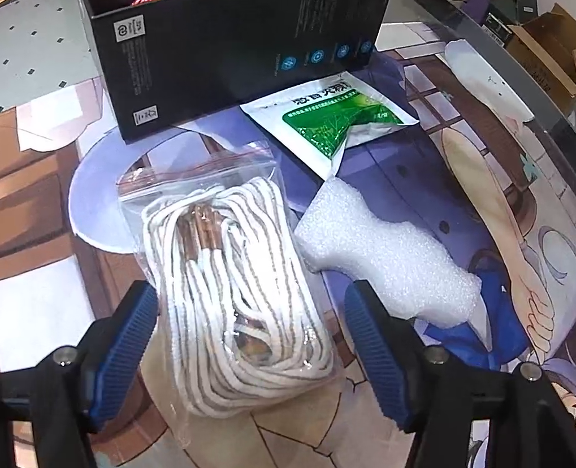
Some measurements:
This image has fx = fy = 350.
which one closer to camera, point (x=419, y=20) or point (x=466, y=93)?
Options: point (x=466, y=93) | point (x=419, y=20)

point (x=466, y=93)

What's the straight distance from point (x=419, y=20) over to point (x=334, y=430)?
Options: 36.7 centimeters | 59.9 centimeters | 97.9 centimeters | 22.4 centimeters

36.7 centimeters

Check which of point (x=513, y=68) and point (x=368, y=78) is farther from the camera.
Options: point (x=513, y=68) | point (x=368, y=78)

point (x=513, y=68)

